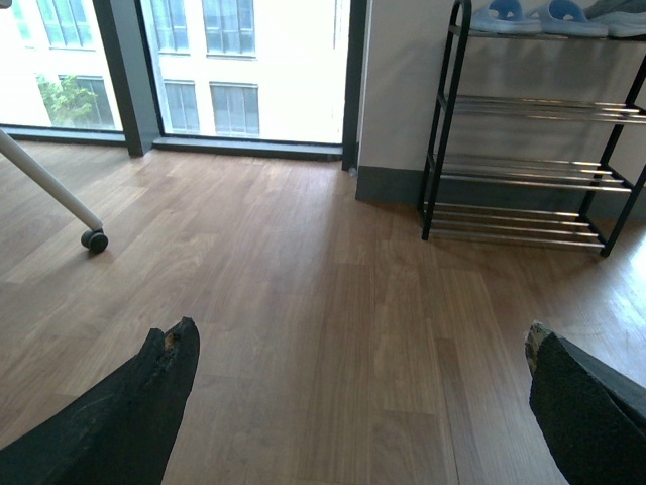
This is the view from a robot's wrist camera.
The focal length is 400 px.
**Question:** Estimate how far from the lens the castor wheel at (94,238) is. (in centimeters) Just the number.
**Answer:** 100.3

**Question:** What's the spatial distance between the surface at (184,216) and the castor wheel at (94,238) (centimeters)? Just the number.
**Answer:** 25.8

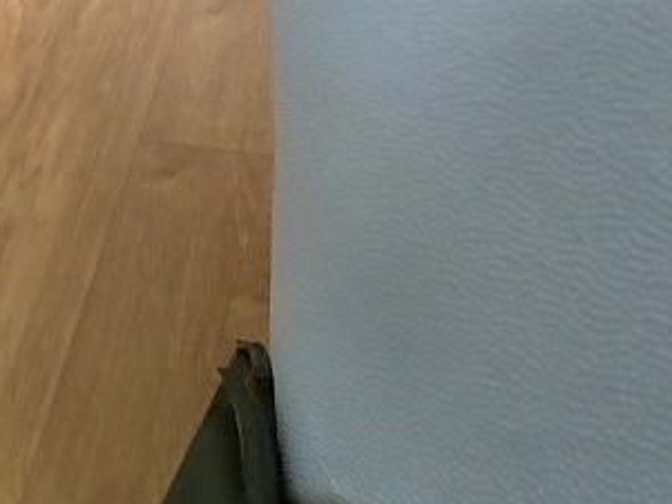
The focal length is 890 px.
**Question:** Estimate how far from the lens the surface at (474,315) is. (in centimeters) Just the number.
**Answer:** 6.8

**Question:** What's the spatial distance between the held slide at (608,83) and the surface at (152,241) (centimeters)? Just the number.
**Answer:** 56.4

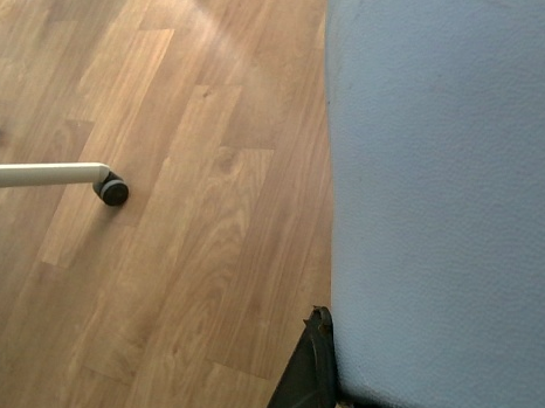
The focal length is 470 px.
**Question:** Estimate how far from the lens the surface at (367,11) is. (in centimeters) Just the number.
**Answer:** 7.9

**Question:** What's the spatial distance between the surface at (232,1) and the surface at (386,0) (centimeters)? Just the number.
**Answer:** 88.6

